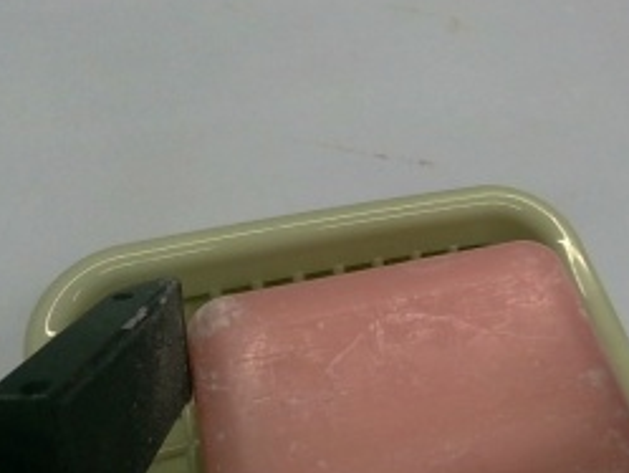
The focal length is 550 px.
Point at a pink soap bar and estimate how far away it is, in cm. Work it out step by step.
Pixel: (418, 421)
Opposite edges: (203, 454), (612, 376)
Apparent size = √((612 − 203)² + (454 − 376)²) = 416 px
Physical size ≈ 7.4 cm
Distance = focal length × physical size ÷ apparent size = 550 × 7.4 ÷ 416 = 9.8 cm
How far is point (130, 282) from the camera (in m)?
0.118
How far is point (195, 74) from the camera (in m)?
0.186
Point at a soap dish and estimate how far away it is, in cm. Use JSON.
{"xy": [263, 254], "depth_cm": 12.4}
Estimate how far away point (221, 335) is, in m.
0.096
